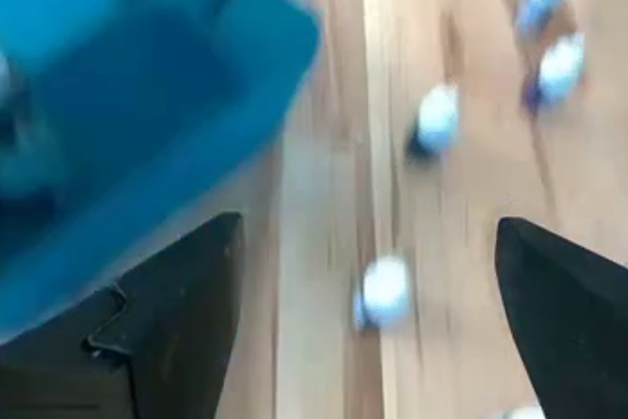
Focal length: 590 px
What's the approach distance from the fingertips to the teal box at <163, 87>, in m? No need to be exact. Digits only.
0.18
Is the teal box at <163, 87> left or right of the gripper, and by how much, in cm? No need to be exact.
9 to the left
